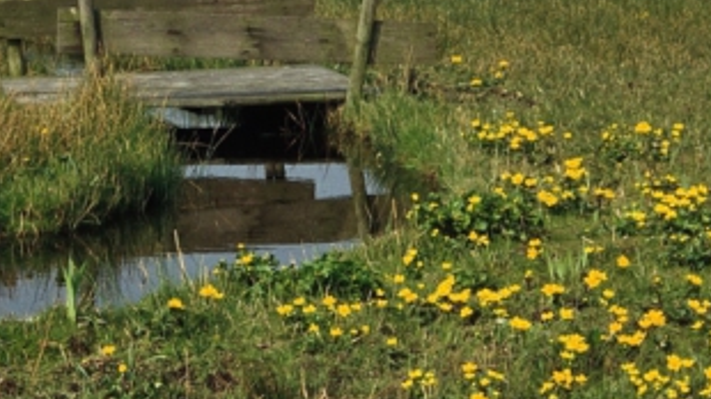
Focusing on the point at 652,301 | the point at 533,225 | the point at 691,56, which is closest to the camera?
the point at 652,301

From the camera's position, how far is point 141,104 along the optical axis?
1280cm

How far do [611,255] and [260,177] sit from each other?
4.91 m

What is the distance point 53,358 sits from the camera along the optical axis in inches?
310

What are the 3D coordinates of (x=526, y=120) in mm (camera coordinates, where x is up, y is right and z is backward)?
(671, 1450, -12925)

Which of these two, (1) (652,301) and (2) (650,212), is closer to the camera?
(1) (652,301)

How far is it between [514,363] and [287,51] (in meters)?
7.07

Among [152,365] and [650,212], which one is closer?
[152,365]

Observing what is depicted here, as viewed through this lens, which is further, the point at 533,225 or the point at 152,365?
the point at 533,225

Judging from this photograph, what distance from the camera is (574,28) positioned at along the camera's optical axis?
56.4ft

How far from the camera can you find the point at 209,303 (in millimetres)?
8547

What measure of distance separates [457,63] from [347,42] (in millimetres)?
1943

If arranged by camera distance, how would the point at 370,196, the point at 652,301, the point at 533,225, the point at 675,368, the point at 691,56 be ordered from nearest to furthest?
the point at 675,368 → the point at 652,301 → the point at 533,225 → the point at 370,196 → the point at 691,56

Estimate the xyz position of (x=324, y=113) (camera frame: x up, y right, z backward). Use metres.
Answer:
(0.83, -0.30, -14.81)

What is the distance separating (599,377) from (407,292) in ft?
4.39

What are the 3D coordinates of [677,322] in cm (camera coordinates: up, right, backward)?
(-65, 170, -806)

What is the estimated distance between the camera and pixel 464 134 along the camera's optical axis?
12.5 metres

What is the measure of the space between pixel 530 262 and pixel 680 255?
886mm

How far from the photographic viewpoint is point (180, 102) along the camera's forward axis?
1359 cm

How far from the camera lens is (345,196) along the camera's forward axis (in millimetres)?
12720

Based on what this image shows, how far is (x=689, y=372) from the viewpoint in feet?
23.6

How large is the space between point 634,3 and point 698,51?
3.31 m

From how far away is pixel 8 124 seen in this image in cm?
1168
